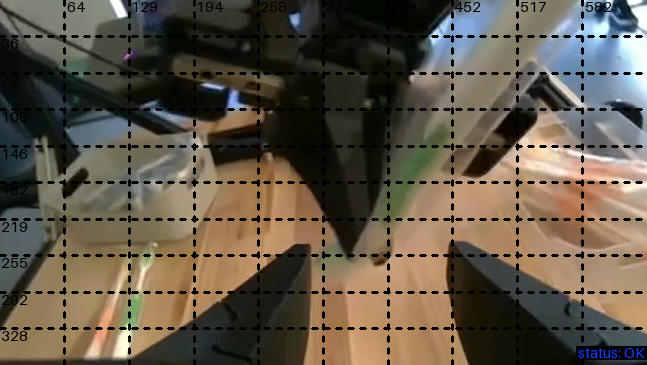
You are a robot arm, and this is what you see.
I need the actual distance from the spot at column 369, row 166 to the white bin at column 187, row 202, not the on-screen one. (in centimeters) 42.3 centimetres
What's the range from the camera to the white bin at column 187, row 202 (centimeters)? 57.3 centimetres
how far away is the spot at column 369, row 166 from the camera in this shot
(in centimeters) 19.5 centimetres
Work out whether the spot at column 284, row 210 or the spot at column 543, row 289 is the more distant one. The spot at column 284, row 210
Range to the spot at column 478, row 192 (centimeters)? 53.2 centimetres
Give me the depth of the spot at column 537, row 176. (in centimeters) 44.2 centimetres
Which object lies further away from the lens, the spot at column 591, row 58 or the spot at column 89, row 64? The spot at column 591, row 58
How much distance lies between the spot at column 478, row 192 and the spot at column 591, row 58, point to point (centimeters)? 236.2 centimetres
